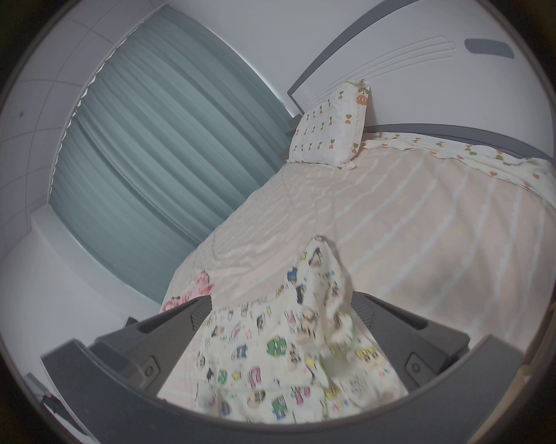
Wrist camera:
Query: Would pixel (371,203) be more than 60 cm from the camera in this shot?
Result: No.
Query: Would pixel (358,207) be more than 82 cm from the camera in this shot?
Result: No.
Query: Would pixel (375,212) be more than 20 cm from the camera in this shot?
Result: Yes.
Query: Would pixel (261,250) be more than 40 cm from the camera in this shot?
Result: Yes.
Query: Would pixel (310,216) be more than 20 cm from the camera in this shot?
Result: Yes.
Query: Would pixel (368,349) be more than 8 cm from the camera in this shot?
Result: Yes.
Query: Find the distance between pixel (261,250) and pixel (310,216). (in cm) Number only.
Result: 22.5
